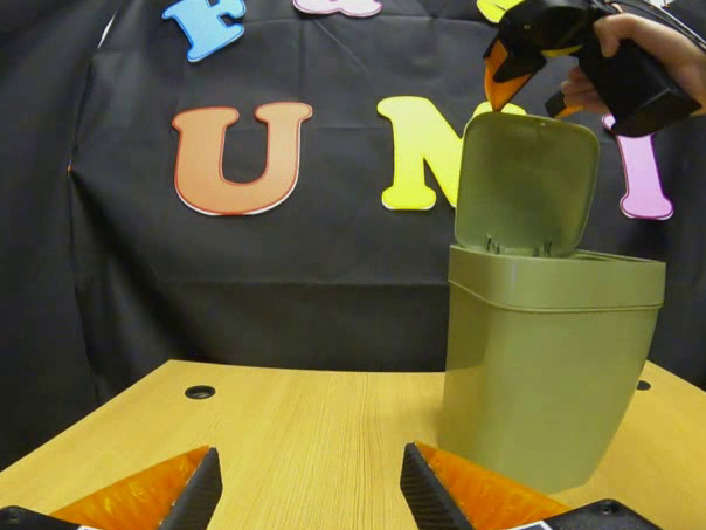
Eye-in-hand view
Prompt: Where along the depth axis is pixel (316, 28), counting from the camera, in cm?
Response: About 73.0 centimeters from the camera.

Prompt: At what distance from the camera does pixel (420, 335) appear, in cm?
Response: Pixel (420, 335) sits about 73.2 centimeters away.

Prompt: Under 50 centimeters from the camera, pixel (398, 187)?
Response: no

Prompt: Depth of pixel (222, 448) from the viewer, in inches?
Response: It's 15.2 inches away.

